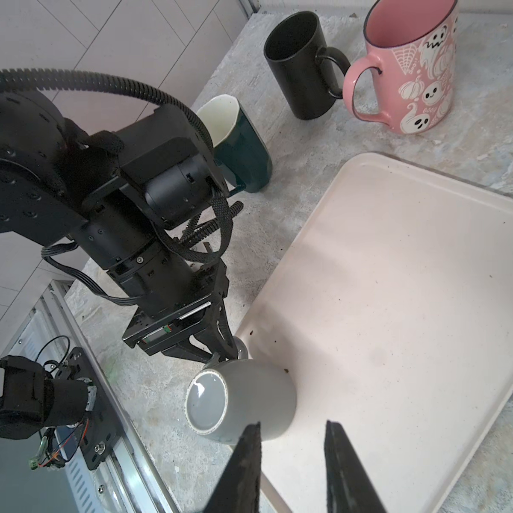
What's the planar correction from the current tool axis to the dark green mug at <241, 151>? 7.5 centimetres to the left / 5.0 centimetres up.
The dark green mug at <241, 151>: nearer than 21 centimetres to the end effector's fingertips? No.
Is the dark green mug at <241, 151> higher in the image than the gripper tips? Yes.
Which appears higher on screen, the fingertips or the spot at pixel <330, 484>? The fingertips.
